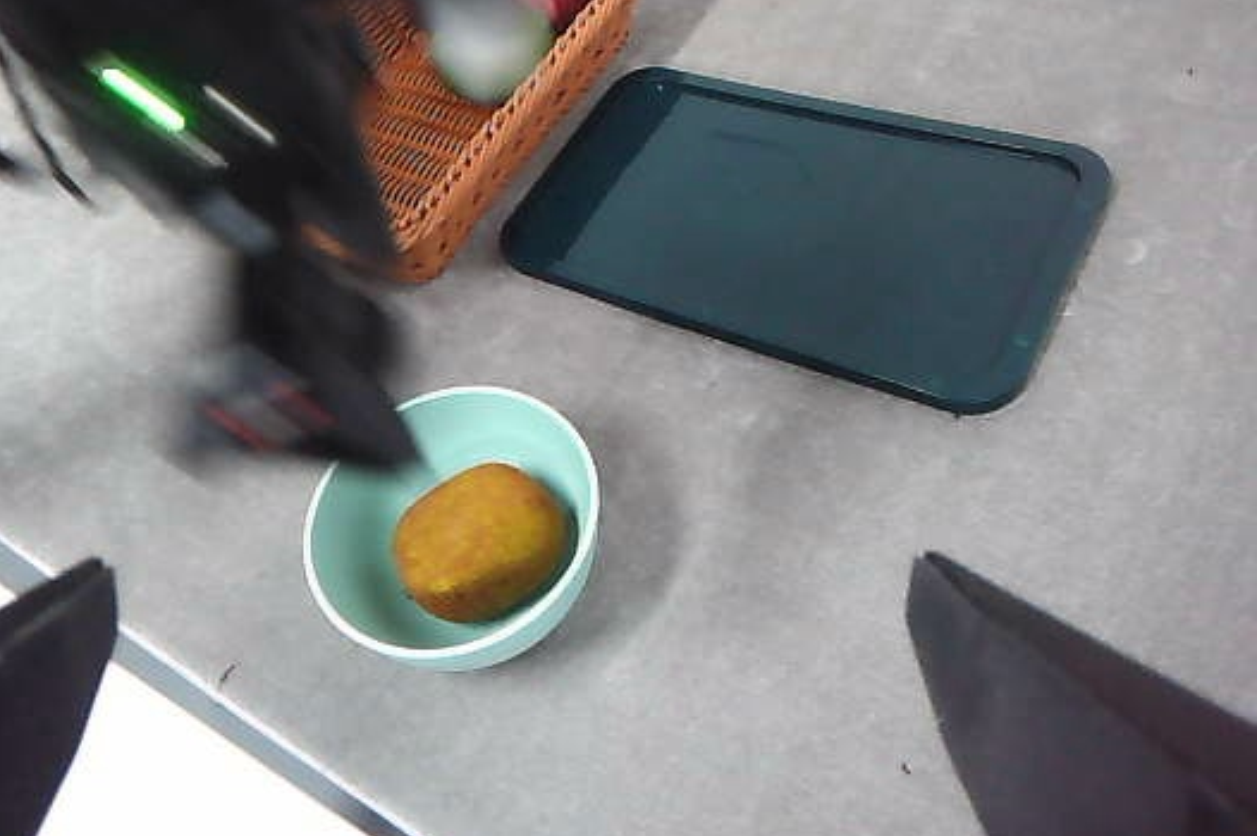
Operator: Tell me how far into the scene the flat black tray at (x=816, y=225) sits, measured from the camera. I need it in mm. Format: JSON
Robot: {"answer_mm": 533}
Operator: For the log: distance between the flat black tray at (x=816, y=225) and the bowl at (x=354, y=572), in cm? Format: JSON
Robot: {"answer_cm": 27.8}
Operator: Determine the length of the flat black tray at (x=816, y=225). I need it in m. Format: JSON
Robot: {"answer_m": 0.271}
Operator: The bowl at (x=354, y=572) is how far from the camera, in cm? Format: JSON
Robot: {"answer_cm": 44.2}
